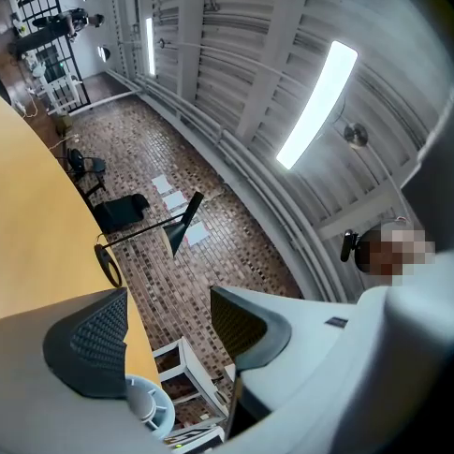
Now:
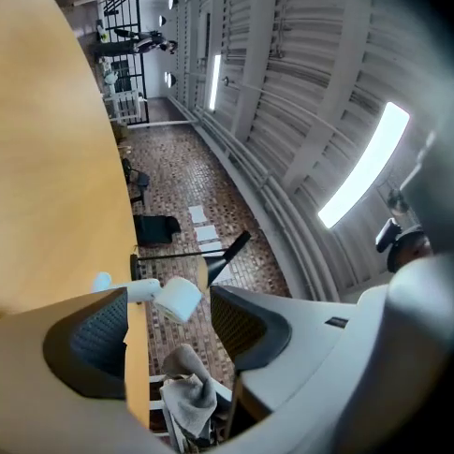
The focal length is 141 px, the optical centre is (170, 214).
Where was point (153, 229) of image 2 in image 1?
[121, 212]
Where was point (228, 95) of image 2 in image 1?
[168, 57]
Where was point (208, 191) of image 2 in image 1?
[167, 158]
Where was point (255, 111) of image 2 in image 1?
[198, 68]
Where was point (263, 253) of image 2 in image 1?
[233, 205]
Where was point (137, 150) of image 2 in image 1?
[85, 136]
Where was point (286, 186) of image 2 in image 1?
[242, 137]
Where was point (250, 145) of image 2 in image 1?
[199, 103]
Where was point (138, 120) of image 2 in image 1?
[78, 104]
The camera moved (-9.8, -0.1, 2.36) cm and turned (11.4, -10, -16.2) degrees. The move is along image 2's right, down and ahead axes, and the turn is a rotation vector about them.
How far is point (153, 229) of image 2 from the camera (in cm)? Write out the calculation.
In image 1: (121, 212)
Lens distortion: small
Without the rotation = (121, 212) rotated by (-11.4, 10, 16.2) degrees = (145, 230)
Parallax in x = 145 − 153 = -8 px, too small to triangulate
Depth by eye ≈ 172.2 cm
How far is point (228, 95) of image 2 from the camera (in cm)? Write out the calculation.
In image 1: (168, 57)
Lens distortion: too large to triangulate
Depth by eye ≈ 273.7 cm
